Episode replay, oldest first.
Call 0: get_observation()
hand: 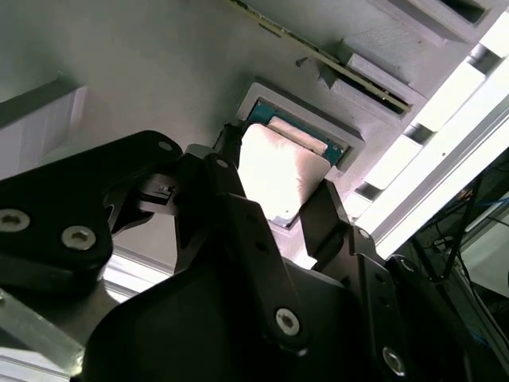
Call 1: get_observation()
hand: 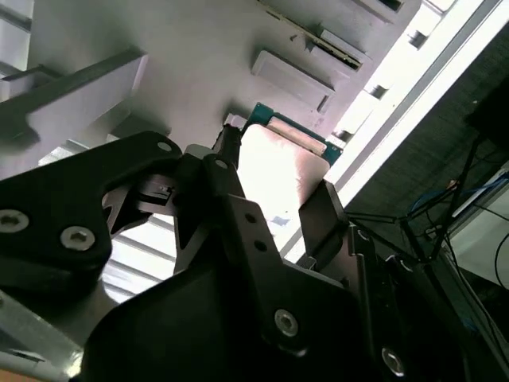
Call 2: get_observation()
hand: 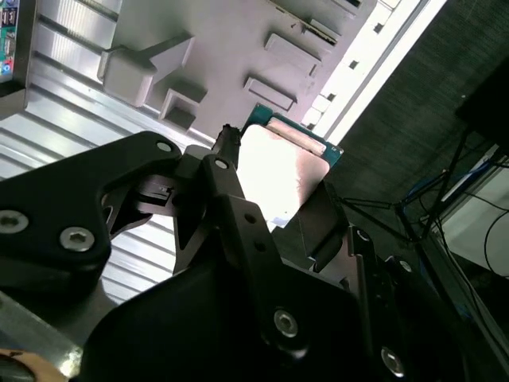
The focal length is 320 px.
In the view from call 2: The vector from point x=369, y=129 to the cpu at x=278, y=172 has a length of 117.4 centimetres.
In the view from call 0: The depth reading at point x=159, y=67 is 14.0 centimetres.
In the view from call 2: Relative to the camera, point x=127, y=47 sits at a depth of 32.9 centimetres.
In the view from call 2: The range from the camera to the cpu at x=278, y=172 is 14.9 centimetres.
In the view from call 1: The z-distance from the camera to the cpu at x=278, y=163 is 14.6 centimetres.
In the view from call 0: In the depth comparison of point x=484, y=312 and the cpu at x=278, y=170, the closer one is the cpu at x=278, y=170.
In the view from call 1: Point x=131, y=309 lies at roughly 6.1 centimetres from the camera.
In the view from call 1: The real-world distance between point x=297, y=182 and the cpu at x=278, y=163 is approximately 1.4 centimetres.
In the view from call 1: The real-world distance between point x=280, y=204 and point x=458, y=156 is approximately 122.6 centimetres.
